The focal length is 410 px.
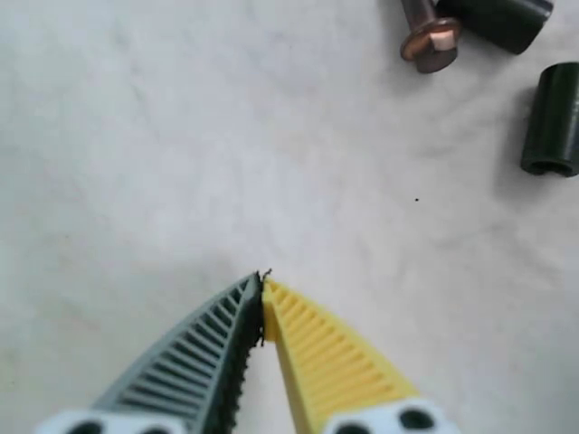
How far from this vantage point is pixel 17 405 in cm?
13.7

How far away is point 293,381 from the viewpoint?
9.0 cm

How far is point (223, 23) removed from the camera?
156 mm

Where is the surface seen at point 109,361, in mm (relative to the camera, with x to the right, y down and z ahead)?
(-61, 48, 138)

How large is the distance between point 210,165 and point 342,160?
47 mm

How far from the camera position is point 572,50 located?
0.149 metres

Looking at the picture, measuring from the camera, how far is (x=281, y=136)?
148mm

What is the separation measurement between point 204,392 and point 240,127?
0.312 feet

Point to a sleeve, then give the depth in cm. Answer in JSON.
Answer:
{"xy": [552, 117], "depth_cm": 13.1}

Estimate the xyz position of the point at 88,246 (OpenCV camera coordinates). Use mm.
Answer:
(-71, 10, 144)

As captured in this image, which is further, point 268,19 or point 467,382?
point 268,19

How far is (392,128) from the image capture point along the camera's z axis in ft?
0.481

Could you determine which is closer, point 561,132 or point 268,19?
point 561,132

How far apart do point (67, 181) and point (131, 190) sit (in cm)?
2.4

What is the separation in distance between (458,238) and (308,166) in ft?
0.188

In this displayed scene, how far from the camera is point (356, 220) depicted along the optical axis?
14.2 centimetres

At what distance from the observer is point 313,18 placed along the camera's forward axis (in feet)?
0.507
